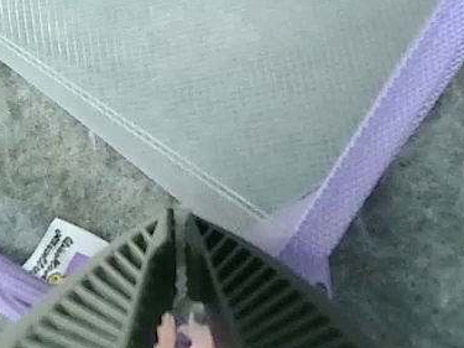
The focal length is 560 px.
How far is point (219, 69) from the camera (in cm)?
14.8
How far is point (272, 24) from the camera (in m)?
0.15
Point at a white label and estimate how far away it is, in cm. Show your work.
Location: (62, 252)
Edge pixels: (48, 280), (82, 229)
Size in the image = √((82 − 48)² + (280 − 229)²) = 61 px
Real size ≈ 1.5 cm
Depth = focal length × real size ÷ size in the image = 560 × 1.5 ÷ 61 = 13.8 cm
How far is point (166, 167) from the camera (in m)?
0.15
